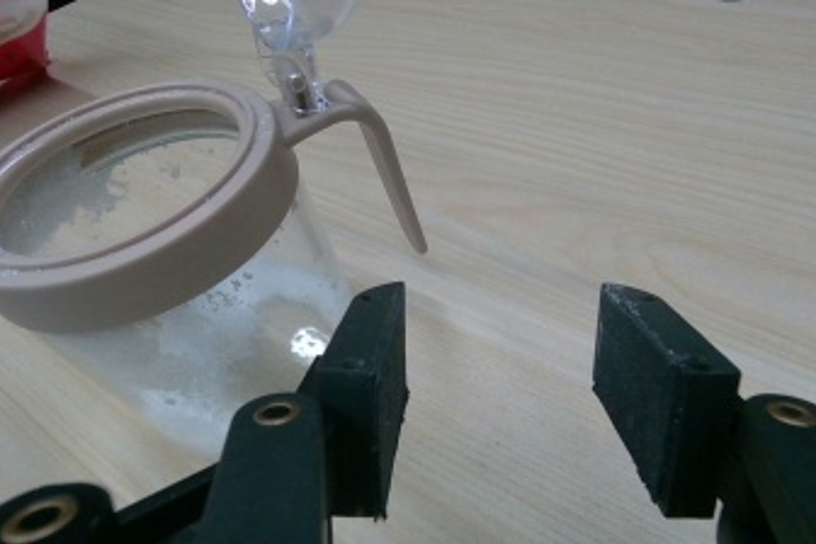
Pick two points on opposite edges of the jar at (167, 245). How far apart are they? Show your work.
Physical size ≈ 8.1 cm
Opposite edges: (63, 356), (293, 112)
Size in pixels = √((293 − 63)² + (356 − 112)²) = 335 px
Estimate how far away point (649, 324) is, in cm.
8.4
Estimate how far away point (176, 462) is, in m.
0.176
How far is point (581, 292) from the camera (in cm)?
20.1
